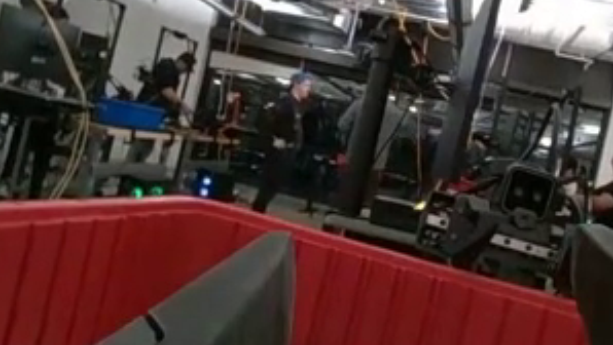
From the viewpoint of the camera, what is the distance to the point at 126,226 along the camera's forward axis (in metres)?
0.54

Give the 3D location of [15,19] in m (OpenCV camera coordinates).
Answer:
(-1.801, -0.960, 4.258)

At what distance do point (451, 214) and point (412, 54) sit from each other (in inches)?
34.25

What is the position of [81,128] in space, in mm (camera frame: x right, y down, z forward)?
(-1465, -297, 4505)

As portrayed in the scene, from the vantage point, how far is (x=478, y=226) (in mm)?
597

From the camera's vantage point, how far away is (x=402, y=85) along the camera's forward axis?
5.136ft

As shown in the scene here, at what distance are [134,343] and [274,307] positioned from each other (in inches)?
1.01

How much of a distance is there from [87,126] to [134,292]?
4.22 metres

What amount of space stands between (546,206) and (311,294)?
237 millimetres

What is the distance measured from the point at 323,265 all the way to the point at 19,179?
4.44 m

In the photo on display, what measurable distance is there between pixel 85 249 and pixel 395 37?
3.273 ft

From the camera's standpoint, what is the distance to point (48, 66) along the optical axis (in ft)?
14.37

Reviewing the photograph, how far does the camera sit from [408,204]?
1.29m

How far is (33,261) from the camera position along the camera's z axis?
431mm

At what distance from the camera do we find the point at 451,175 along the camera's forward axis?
1276mm

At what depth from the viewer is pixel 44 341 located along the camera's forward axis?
1.499ft

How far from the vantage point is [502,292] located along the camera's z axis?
0.53 meters

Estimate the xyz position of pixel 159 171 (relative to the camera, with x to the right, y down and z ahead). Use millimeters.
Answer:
(-1118, -16, 5265)
